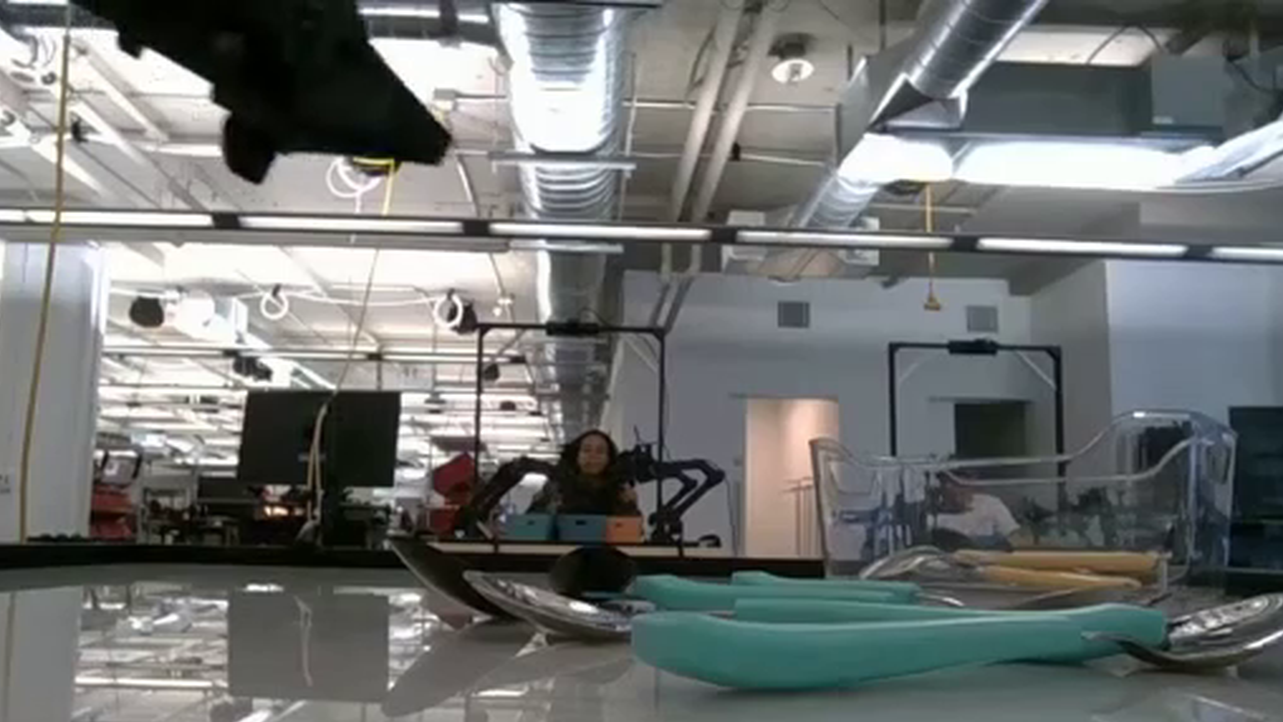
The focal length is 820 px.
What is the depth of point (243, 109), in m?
0.421
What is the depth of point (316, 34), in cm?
34.9
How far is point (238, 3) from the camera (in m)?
0.312
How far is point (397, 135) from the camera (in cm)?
38.7
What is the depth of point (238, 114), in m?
0.420
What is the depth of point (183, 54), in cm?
35.6
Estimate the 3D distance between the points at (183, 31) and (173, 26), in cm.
0.4
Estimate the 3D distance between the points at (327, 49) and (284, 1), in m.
0.057
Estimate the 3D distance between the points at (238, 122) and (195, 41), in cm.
7.2
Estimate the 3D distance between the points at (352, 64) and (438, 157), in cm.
5.7
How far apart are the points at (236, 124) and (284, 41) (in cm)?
12.3
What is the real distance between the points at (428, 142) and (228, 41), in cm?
9.3
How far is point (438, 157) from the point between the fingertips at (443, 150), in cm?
0.5
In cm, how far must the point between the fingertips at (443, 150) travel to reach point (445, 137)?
0.9
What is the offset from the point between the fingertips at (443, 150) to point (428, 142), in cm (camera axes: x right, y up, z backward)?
-0.5, -0.1, 1.3
